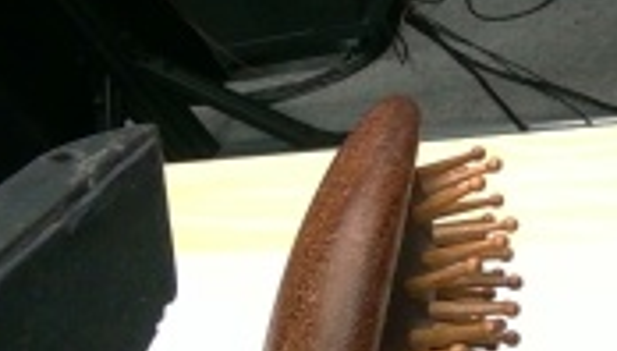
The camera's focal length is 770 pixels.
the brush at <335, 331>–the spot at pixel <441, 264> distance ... 30 mm.
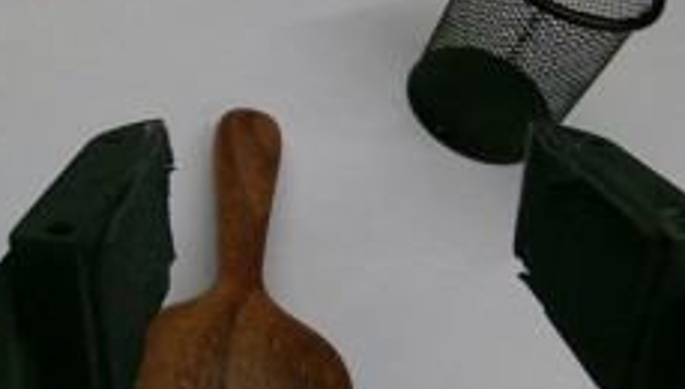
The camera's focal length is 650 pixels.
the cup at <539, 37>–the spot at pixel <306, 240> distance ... 132 mm.
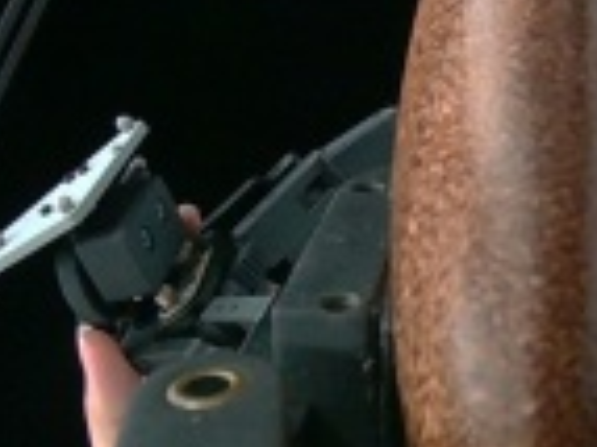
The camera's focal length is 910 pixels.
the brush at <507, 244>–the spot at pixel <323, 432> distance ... 28 mm.
